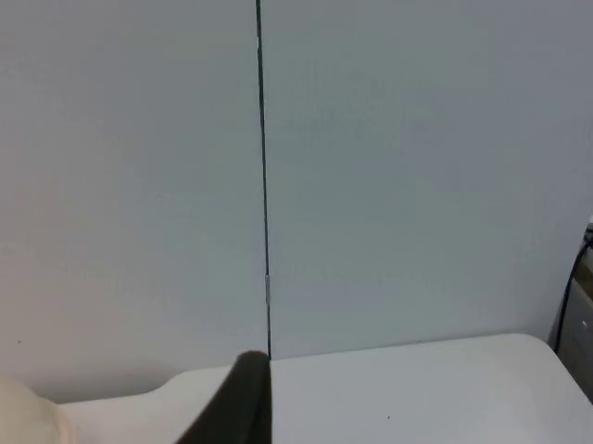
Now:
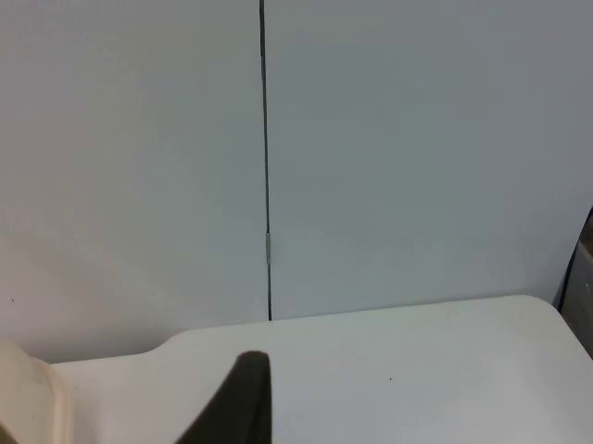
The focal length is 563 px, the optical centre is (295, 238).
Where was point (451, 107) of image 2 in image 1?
[441, 154]
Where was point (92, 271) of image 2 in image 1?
[97, 313]
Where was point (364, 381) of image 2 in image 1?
[364, 420]
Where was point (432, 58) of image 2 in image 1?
[420, 109]
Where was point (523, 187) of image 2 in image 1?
[513, 228]
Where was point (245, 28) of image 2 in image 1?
[244, 84]
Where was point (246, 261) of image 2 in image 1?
[246, 301]
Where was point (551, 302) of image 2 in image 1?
[547, 340]
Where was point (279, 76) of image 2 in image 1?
[277, 127]
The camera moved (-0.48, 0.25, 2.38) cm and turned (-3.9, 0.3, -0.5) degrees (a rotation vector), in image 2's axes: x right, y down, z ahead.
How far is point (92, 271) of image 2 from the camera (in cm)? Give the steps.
In image 1: (97, 313)
Lens distortion: small
With the camera's turn undone = (97, 313) rotated by (3.9, -0.3, 0.5) degrees = (95, 273)
Disparity in x = 95 − 92 = 3 px, too small to triangulate
Depth ≈ 63.8 cm
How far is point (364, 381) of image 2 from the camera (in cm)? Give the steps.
In image 1: (364, 420)
Lens distortion: small
With the camera's turn undone = (364, 420) rotated by (3.9, -0.3, 0.5) degrees = (358, 379)
Disparity in x = 358 − 364 = -6 px, too small to triangulate
Depth ≈ 66.8 cm
